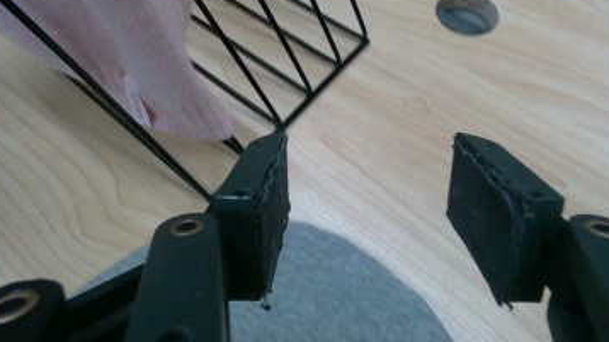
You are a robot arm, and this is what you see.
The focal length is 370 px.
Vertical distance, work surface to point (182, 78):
69 mm.
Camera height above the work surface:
212 mm.
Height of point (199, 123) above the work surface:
41 mm.
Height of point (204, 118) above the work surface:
44 mm.
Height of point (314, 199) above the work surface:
0 mm.
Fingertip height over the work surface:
110 mm.
